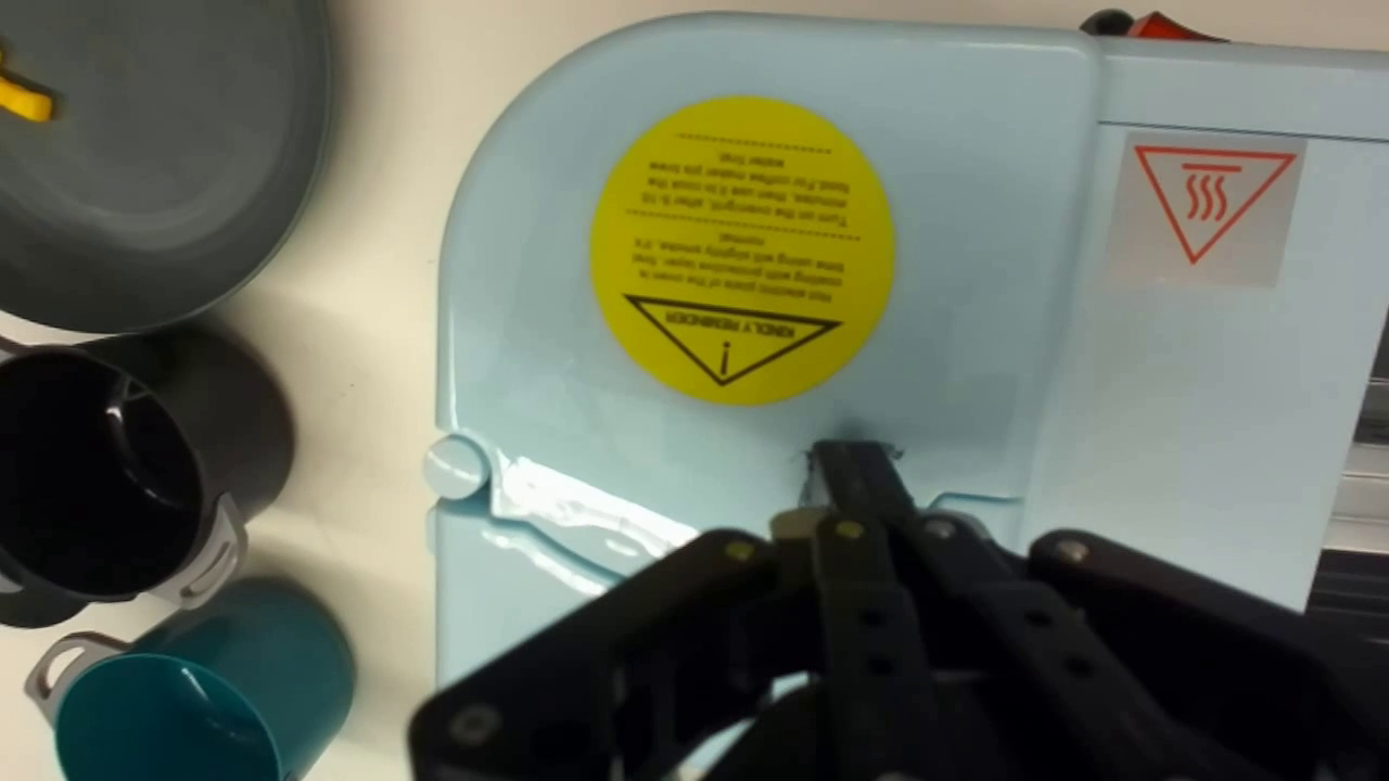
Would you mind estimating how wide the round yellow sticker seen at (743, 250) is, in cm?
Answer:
6.6 centimeters
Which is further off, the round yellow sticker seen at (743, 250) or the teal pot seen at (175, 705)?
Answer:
The teal pot
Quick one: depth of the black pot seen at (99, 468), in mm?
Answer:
409 millimeters
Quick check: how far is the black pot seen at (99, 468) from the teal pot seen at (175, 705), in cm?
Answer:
13.8 centimeters
